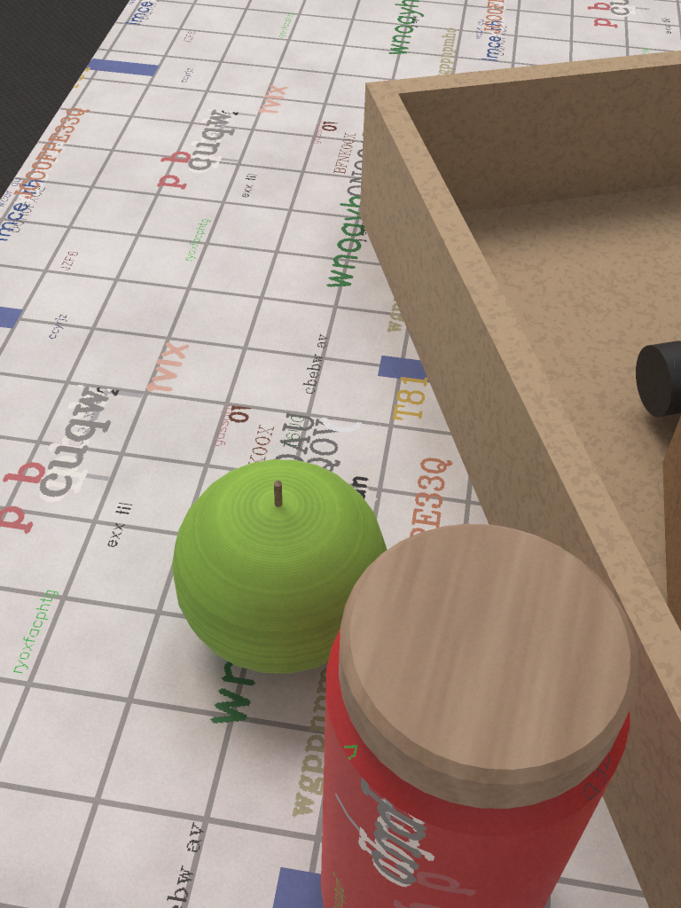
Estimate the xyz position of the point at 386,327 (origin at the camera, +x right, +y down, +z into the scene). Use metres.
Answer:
(0.021, -0.059, 0.485)

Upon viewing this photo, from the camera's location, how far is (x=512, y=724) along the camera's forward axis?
195mm

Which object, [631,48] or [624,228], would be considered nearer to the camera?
[624,228]

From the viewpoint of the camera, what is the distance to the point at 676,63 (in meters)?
0.505

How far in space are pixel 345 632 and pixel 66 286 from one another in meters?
0.341

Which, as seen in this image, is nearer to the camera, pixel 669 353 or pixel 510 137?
pixel 669 353

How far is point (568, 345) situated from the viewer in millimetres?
475

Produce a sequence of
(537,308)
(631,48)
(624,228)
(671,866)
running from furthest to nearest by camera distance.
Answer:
1. (631,48)
2. (624,228)
3. (537,308)
4. (671,866)

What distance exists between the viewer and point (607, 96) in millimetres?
509

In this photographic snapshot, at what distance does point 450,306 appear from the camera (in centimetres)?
41.2

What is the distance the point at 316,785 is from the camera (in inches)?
13.26

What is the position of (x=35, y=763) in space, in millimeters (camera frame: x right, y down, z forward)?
(-101, 102, 340)

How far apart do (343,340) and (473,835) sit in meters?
0.306

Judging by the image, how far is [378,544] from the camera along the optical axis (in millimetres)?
340

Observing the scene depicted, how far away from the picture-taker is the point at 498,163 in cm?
52.4

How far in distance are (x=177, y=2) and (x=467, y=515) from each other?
464mm

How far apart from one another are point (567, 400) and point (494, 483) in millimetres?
79

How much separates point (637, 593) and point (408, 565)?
11.0 cm

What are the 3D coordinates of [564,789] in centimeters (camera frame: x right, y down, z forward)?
(4.3, 6.5, 19.8)

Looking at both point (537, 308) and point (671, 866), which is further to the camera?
point (537, 308)

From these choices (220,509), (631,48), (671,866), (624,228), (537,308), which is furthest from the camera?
(631,48)

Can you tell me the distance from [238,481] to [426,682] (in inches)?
5.93

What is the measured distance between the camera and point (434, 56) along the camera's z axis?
2.152ft
